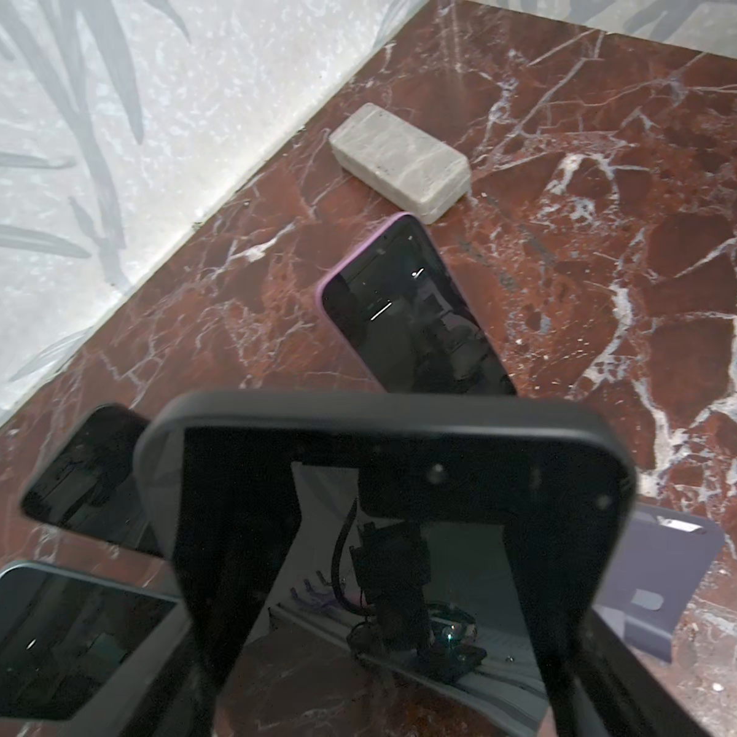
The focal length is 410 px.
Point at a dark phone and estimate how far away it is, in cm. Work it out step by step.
Pixel: (81, 497)
Edges: (89, 536), (127, 408)
Span in pixels = √((127 - 89)² + (536 - 408)²) = 134 px
Physical span ≈ 7.5 cm
Distance = focal length · physical span / span in pixels = 410 · 7.5 / 134 = 22.9 cm
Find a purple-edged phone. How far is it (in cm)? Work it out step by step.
Pixel: (388, 295)
Edges: (360, 358), (463, 299)
Span in pixels = √((463 - 360)² + (358 - 299)²) = 119 px
Physical span ≈ 6.9 cm
Distance = focal length · physical span / span in pixels = 410 · 6.9 / 119 = 23.8 cm
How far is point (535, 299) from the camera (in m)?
0.36
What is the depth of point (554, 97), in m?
0.45
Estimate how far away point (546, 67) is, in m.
0.47
